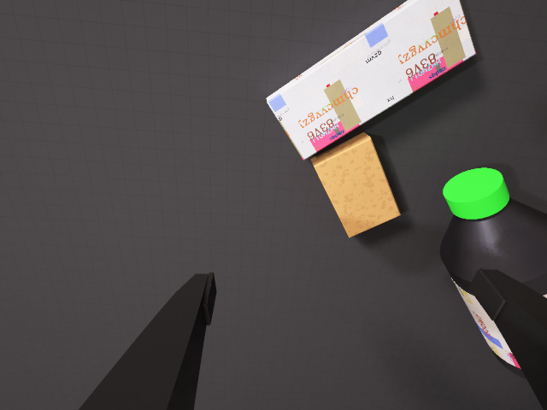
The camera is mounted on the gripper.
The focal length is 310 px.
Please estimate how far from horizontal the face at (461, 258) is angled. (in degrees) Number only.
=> 74
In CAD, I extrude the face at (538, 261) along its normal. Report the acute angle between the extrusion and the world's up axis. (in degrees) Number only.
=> 33
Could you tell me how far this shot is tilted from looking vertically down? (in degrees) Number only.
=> 27
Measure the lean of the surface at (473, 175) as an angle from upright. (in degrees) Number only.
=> 0
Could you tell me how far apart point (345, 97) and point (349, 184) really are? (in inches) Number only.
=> 2.1
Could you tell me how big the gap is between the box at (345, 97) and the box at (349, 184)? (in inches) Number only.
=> 0.3
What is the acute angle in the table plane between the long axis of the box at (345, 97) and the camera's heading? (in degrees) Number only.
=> 61
